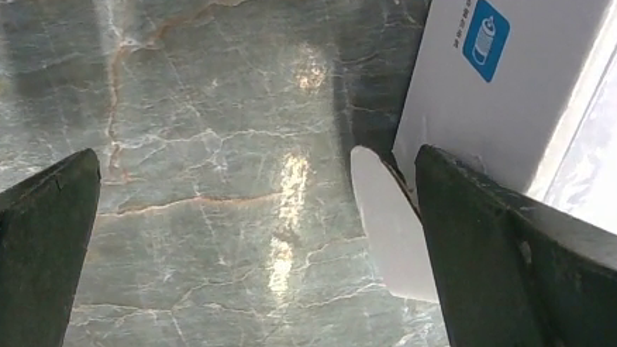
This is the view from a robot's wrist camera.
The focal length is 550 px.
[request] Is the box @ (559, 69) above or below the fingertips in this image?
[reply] In the image, the box @ (559, 69) is above the fingertips.
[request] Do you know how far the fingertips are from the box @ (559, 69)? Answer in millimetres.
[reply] 77 mm away.
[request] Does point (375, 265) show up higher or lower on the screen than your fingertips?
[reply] Point (375, 265) is lower in the picture.
